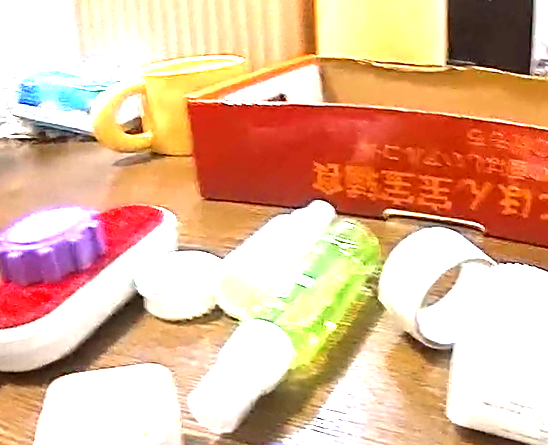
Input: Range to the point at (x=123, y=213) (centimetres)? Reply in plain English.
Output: The camera is 32 centimetres from the point at (x=123, y=213).
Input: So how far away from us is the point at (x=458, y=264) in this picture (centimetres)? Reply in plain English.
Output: I'd estimate 21 centimetres.
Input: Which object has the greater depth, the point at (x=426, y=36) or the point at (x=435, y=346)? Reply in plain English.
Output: The point at (x=426, y=36) is deeper.
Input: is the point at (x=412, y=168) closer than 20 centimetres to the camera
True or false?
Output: False
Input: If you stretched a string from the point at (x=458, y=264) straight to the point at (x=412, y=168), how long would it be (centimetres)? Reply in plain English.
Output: They're about 13 centimetres apart.
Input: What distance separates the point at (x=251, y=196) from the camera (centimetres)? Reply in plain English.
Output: About 39 centimetres from the camera.
